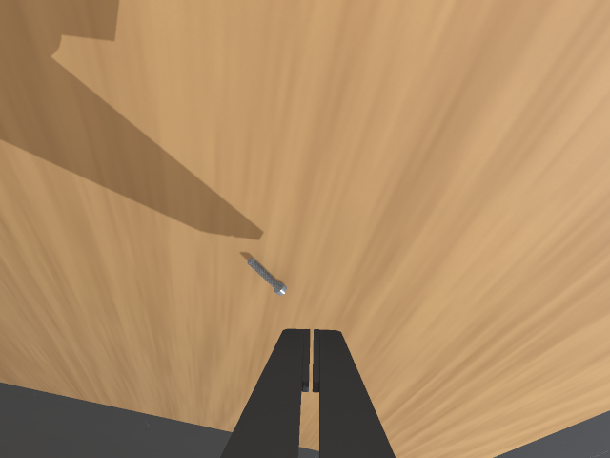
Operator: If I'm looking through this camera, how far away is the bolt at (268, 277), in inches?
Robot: Approximately 6.1 in
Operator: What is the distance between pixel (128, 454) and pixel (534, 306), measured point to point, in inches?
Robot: Approximately 20.4 in
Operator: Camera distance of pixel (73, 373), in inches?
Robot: Approximately 11.4 in
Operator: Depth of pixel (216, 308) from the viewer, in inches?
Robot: Approximately 7.4 in
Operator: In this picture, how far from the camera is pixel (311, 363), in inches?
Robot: Approximately 8.5 in
